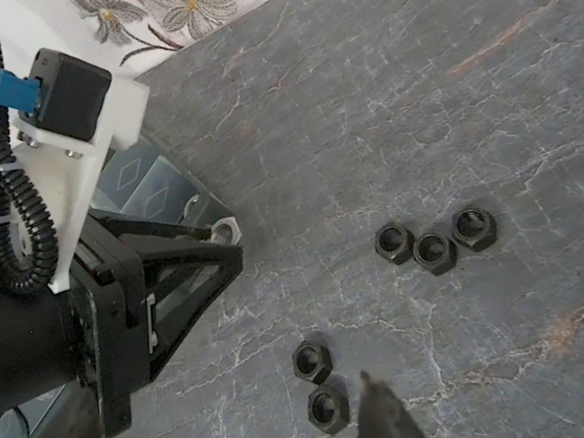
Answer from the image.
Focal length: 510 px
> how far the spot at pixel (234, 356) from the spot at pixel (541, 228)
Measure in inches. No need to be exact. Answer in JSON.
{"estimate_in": 8}
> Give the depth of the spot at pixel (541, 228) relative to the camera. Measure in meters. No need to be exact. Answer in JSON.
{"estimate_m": 0.30}
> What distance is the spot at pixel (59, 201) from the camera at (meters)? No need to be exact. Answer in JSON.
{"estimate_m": 0.21}
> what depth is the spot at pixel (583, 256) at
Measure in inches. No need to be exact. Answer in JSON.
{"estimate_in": 11}
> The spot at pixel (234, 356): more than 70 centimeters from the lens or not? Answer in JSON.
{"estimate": false}
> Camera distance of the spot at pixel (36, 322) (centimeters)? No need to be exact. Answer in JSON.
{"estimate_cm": 21}
